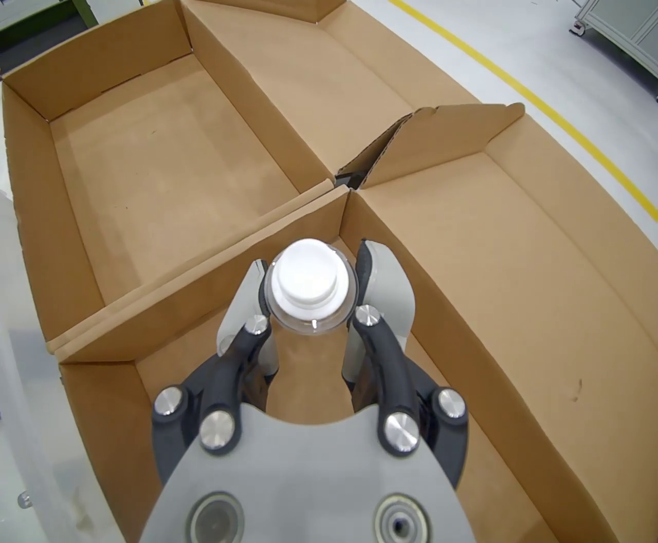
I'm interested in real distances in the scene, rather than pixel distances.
Query: I'd like to know the distance between the spot at pixel (552,325) and the spot at pixel (554,62).
Result: About 2321mm
Query: Estimate how far the spot at pixel (504,324) lies from the spot at pixel (204,435) in the physical scene.
Result: About 176mm
Query: Report the depth value at the spot at pixel (554,62).
Result: About 1430mm
Query: Depth to the spot at pixel (552,325), please.
Result: About 167mm
Query: Let me know the depth of the spot at pixel (204,435).
Result: About 54mm
